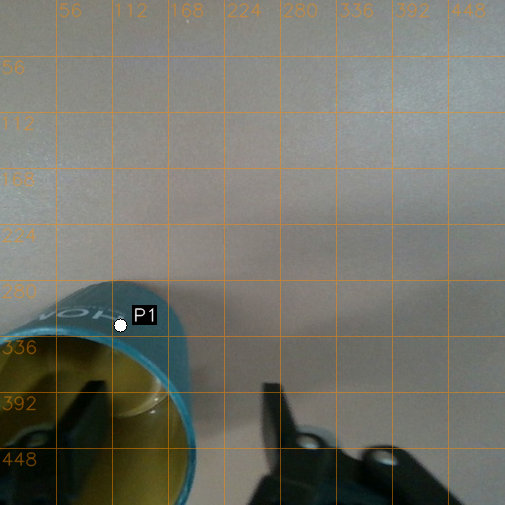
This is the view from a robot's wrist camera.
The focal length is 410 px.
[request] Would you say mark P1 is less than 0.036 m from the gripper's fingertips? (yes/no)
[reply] No.
